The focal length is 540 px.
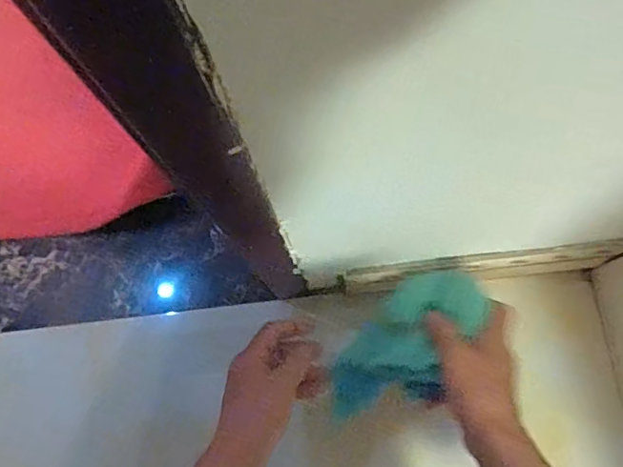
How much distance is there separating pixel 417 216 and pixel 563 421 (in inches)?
11.26

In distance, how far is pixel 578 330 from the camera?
23.26 inches

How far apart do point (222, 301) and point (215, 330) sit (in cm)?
3.3

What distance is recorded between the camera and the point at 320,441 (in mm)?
565

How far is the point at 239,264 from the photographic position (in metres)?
0.612

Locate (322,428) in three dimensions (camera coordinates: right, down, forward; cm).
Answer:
(1.2, 20.6, 56.8)

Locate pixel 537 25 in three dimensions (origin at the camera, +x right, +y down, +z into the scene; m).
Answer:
(0.184, -0.170, 0.438)

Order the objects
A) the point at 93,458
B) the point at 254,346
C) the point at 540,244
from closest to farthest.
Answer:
the point at 254,346 → the point at 540,244 → the point at 93,458

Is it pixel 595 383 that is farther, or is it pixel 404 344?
pixel 595 383

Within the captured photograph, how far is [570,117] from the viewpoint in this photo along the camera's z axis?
45.3 centimetres

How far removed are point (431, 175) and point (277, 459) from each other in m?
0.327

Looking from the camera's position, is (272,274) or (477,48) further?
(272,274)

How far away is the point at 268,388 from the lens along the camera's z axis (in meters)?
0.419

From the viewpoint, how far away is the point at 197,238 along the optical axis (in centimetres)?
61.2

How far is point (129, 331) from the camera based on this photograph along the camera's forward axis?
0.599 metres

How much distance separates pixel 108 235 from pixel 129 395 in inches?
7.16

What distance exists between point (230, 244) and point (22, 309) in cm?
24.5

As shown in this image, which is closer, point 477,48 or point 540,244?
point 477,48

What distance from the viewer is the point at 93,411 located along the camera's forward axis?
22.67 inches

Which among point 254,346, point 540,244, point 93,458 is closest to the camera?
point 254,346

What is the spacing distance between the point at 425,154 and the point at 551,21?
0.147 m

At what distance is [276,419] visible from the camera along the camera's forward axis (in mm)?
408

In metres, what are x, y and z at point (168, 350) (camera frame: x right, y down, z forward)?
(-0.159, 0.130, 0.598)
